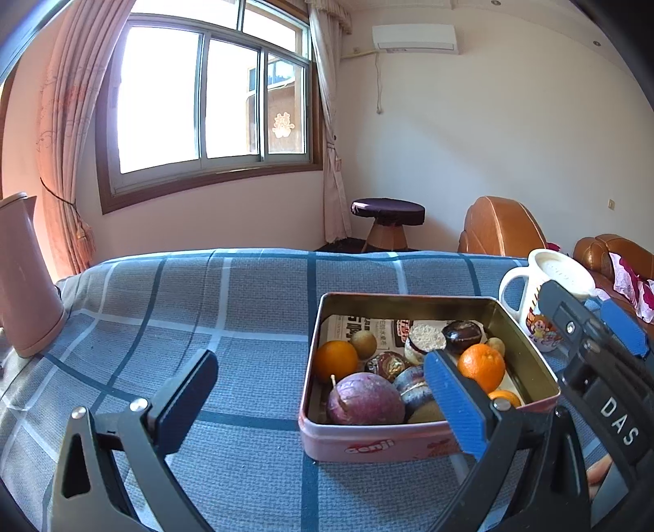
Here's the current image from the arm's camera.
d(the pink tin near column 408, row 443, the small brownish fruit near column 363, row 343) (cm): 11.1
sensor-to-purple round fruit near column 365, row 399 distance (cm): 13.3
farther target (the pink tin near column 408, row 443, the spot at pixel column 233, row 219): spot at pixel column 233, row 219
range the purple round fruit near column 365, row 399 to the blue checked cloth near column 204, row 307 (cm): 22.2
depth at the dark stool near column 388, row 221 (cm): 186.7
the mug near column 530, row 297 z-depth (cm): 20.9
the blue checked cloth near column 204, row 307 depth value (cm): 27.7
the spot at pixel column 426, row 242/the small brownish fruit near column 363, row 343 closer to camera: small brownish fruit near column 363, row 343
